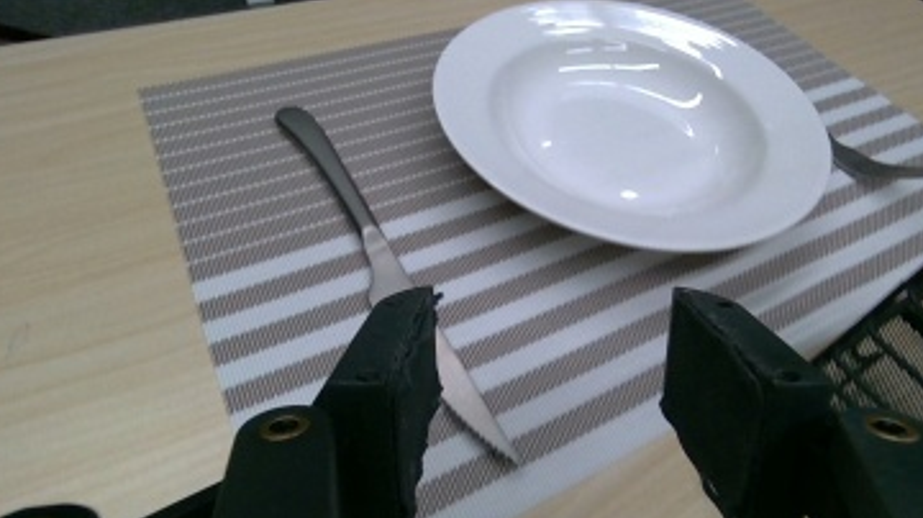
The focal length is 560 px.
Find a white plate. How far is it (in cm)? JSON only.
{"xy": [621, 119], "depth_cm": 32.9}
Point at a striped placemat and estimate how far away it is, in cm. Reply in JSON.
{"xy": [555, 306], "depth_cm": 25.5}
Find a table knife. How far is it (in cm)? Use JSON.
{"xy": [298, 124], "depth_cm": 29.7}
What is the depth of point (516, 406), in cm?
22.4
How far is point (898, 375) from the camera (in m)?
0.252
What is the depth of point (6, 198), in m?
0.257
